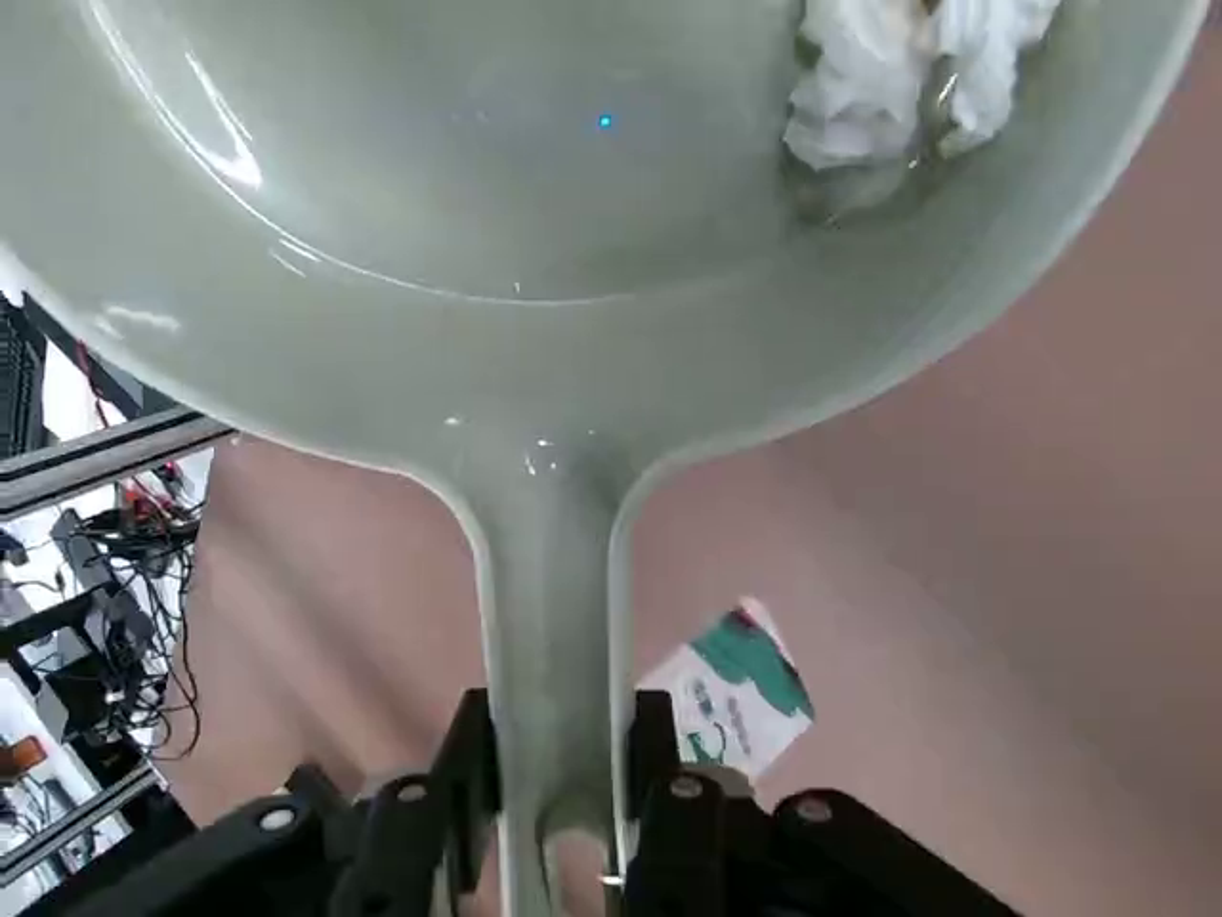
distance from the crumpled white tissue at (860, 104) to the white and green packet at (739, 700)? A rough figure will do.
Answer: Approx. 47 cm.
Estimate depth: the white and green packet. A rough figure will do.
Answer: Approx. 55 cm.
